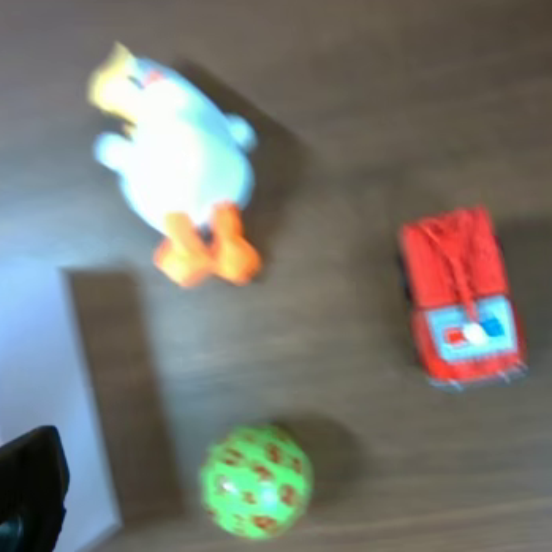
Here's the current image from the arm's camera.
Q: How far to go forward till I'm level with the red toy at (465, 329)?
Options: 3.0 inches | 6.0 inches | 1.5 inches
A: 6.0 inches
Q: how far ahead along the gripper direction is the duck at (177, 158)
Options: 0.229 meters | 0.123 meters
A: 0.229 meters
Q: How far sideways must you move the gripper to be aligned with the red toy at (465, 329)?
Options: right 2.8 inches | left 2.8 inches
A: right 2.8 inches
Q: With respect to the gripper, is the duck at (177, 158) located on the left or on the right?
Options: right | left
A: left
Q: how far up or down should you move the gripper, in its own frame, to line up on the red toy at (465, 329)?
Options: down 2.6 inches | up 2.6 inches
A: down 2.6 inches
